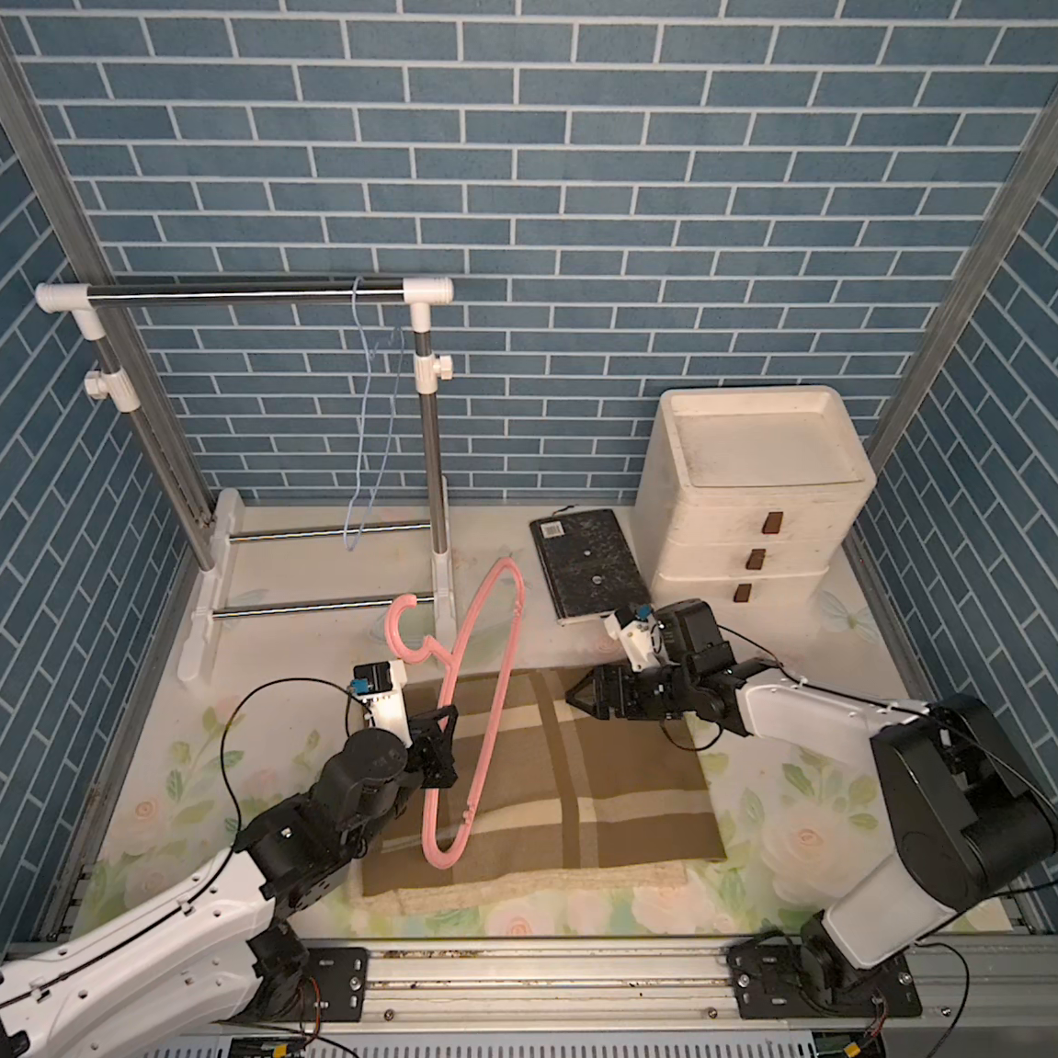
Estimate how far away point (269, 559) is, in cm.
114.9
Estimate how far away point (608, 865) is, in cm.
81.3
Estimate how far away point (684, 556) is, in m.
1.00
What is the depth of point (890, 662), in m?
1.04
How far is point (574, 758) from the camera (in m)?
0.90
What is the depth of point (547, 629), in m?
1.07
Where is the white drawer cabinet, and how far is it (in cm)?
(749, 495), 90.4 cm
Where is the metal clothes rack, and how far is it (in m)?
(214, 531), 1.132 m
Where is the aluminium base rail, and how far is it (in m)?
(393, 1022), 0.732 m
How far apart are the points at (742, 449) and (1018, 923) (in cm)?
68.2
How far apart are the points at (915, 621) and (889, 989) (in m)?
0.56
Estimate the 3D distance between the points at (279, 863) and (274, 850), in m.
0.01
